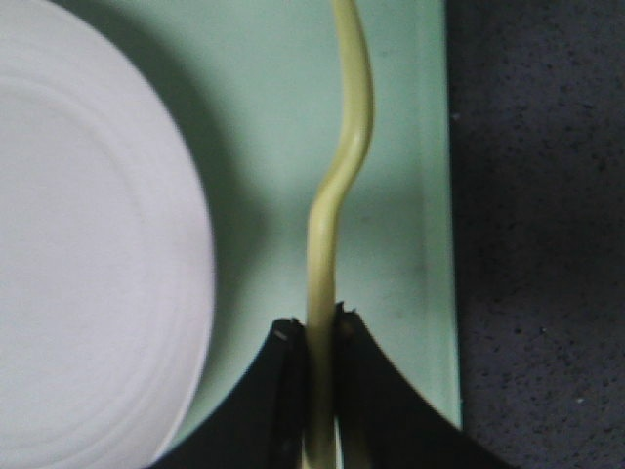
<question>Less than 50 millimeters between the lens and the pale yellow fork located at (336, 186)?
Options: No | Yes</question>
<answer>No</answer>
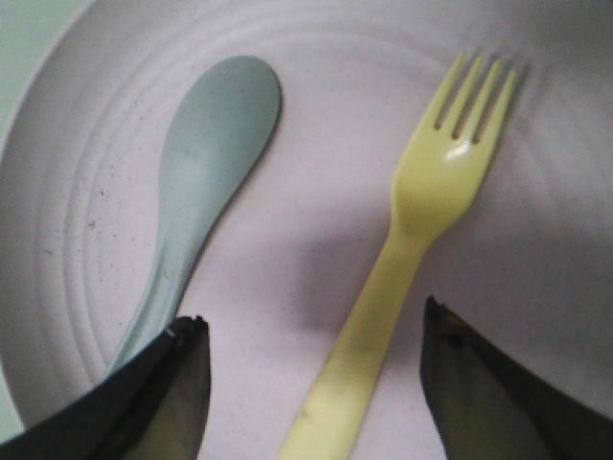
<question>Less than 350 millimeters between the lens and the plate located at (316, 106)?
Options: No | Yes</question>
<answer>Yes</answer>
